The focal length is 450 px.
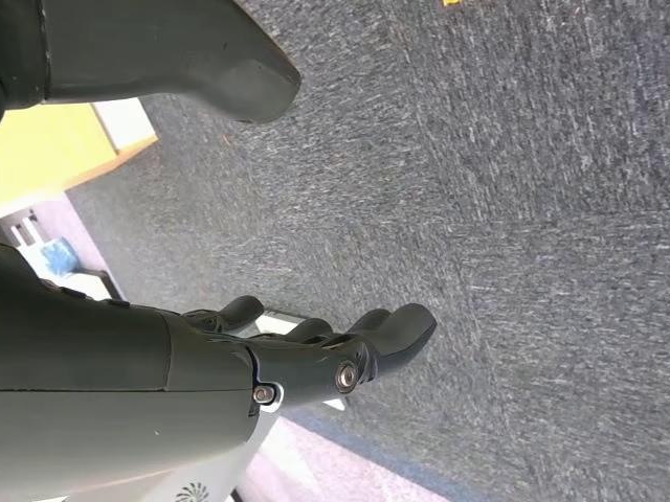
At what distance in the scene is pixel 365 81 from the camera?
76.1 cm

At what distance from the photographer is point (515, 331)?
82.7cm

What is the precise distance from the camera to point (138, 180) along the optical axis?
62.55 inches

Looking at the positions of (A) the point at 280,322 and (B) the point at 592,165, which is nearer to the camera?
(B) the point at 592,165

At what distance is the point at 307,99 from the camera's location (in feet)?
2.85

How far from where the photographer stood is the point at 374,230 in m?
0.93

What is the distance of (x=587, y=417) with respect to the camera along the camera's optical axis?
825 millimetres

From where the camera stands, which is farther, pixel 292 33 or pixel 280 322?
pixel 280 322

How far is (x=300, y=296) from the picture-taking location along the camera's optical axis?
1.25m

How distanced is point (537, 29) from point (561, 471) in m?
0.84

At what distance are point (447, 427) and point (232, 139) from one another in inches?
34.43

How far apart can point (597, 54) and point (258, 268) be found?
3.259 feet

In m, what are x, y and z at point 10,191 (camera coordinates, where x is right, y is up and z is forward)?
(-0.871, 0.159, 1.144)

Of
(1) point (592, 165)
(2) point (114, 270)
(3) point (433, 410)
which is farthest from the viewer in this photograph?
(2) point (114, 270)

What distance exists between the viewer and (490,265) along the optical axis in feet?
2.59

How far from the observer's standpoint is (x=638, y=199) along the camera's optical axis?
0.59m

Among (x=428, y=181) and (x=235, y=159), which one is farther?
(x=235, y=159)

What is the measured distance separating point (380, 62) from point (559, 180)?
0.32 meters

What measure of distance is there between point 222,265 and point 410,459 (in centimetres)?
83.1

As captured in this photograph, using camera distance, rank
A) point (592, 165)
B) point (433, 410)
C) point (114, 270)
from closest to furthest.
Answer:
1. point (592, 165)
2. point (433, 410)
3. point (114, 270)

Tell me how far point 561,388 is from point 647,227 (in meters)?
0.35

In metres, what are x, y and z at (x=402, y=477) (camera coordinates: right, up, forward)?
(0.207, -0.703, 1.399)

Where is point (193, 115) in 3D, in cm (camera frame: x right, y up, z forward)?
(-37.2, 35.4, 115.6)
